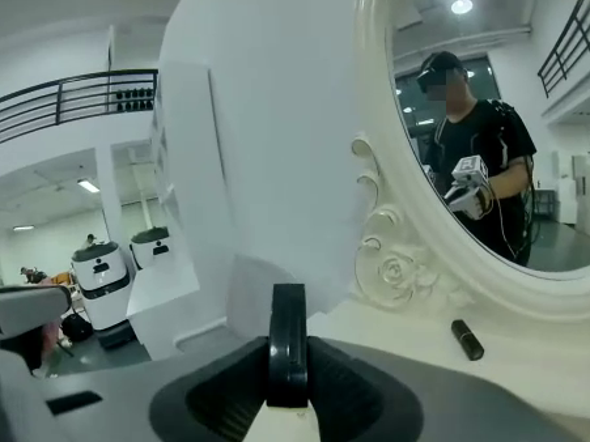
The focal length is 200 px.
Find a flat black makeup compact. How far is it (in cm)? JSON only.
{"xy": [289, 343], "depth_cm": 9.5}
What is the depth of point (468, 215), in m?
0.229
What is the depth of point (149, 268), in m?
1.512
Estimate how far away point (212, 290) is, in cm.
90.9
